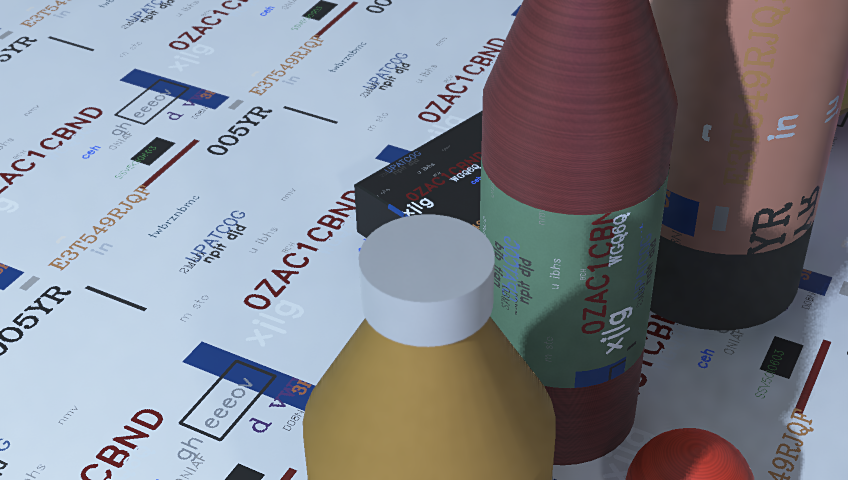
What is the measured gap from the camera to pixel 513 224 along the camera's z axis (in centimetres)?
39.4

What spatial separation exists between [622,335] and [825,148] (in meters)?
0.115

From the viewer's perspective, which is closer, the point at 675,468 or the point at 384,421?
the point at 384,421

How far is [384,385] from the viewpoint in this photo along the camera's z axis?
28.4 cm

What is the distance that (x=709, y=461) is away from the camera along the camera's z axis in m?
0.401

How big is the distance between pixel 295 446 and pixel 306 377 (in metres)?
0.035

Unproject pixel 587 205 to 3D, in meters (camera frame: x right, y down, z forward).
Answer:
(0.049, -0.010, 0.379)

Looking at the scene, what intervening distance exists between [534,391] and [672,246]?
0.664 feet

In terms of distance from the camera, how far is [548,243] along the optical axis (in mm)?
391

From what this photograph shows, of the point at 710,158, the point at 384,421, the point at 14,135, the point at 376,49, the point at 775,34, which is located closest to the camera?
the point at 384,421

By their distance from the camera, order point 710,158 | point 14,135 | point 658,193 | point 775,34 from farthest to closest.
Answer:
point 14,135 → point 710,158 → point 775,34 → point 658,193

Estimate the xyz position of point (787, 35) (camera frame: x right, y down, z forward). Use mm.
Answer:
(121, -68, 421)

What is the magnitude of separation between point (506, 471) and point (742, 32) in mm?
201

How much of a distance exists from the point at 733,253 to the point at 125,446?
0.239 m

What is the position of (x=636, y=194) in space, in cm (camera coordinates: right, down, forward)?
(6.4, -1.4, 38.3)

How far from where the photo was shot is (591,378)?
1.403 feet

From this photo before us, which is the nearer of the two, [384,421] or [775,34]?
[384,421]

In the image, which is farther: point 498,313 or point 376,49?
point 376,49

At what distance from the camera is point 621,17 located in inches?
13.99

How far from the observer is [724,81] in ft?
1.432

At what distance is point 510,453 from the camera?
0.291m

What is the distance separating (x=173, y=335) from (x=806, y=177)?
0.834 feet

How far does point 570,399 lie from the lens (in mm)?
433
